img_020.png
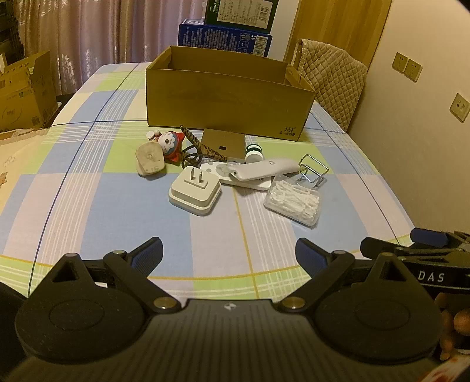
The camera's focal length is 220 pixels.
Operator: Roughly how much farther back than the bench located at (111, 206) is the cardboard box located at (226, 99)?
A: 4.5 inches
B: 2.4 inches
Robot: A
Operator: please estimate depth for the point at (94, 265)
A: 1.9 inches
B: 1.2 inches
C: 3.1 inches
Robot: C
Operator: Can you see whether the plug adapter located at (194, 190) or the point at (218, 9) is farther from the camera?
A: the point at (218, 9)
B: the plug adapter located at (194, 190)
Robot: A
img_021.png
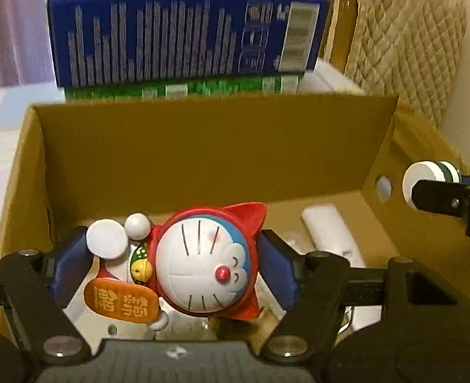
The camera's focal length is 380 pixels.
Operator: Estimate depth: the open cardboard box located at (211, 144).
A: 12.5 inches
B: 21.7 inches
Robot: A
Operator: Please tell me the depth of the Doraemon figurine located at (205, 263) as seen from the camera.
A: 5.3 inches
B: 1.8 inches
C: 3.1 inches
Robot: A
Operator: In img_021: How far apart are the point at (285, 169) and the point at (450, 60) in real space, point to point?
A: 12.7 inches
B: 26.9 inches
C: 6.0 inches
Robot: B
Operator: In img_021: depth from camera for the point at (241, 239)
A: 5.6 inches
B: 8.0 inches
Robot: A
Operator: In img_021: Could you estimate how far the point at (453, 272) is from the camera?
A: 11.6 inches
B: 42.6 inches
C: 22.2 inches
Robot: A
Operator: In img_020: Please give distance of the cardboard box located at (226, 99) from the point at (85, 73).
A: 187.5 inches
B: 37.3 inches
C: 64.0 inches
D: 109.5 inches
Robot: C
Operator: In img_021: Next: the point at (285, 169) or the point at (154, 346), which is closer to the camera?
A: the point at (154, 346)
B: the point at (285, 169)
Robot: A
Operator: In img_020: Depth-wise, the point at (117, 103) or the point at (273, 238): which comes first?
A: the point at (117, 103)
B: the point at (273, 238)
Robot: B
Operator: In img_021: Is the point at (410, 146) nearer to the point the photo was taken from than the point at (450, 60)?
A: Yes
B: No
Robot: A
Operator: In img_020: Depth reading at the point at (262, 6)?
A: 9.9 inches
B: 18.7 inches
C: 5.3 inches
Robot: B
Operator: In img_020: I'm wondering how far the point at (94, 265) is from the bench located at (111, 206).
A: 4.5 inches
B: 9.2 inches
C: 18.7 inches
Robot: B
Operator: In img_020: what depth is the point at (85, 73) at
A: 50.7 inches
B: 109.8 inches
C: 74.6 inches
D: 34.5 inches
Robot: A
